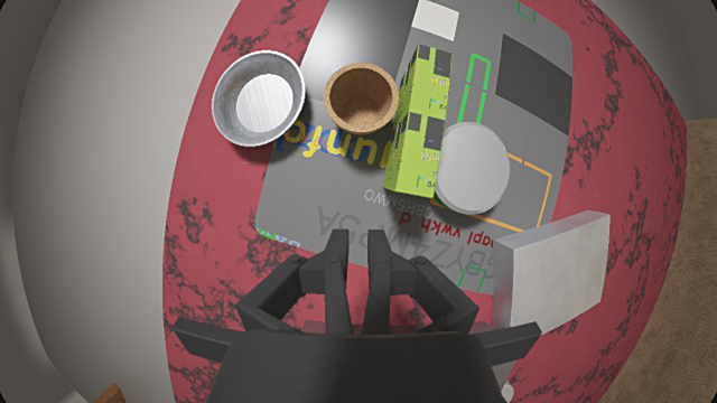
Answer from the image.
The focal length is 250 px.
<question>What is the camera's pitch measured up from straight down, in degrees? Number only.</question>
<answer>6</answer>
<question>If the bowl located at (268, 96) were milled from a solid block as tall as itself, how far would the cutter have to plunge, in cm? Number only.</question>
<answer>2.3</answer>
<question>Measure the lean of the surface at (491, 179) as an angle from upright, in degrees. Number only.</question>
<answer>90</answer>
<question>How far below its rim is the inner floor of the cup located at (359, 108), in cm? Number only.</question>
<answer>4.6</answer>
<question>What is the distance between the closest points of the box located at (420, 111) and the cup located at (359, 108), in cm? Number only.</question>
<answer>0.5</answer>
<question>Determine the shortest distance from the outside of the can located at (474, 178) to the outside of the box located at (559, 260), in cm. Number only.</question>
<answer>4.5</answer>
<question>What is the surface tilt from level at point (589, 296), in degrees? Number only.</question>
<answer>0</answer>
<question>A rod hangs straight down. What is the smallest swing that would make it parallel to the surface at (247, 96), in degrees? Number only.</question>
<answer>90</answer>
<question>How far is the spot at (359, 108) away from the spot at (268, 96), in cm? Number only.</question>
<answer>9.3</answer>
